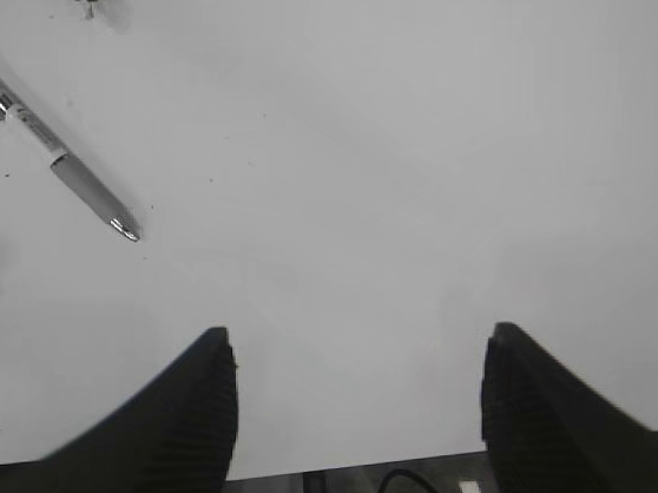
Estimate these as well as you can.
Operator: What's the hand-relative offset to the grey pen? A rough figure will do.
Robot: left by 7 inches, up by 0 inches and forward by 8 inches
